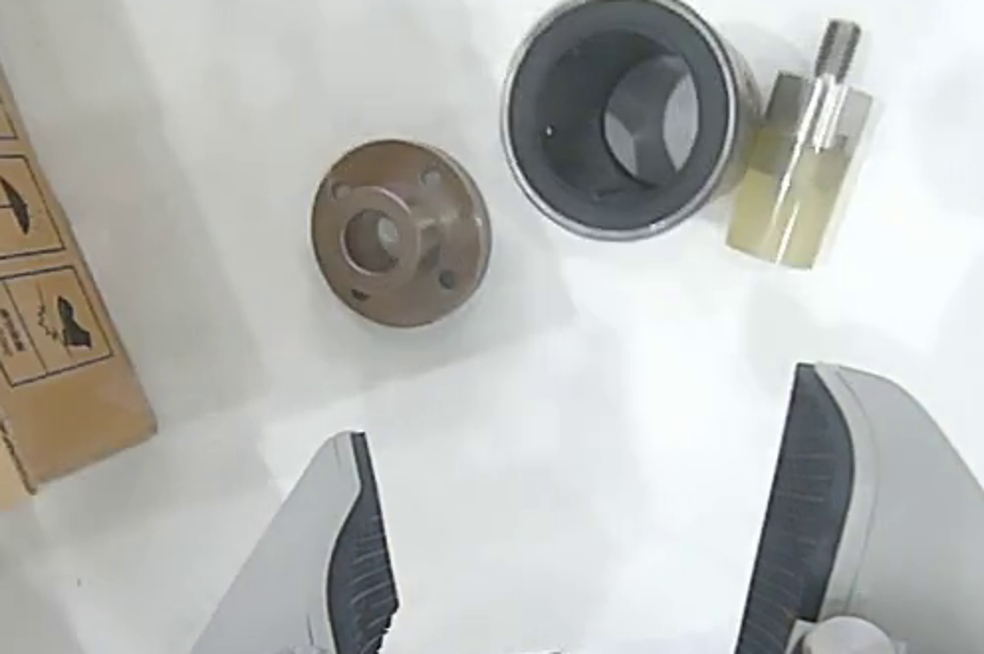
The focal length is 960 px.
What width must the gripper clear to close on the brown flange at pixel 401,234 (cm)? 5.5 centimetres.
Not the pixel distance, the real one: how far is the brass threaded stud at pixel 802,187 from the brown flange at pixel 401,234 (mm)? 114 millimetres.
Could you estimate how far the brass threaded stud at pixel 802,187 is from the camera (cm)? 24.8 centimetres.
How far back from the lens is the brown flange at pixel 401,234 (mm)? 278 millimetres.
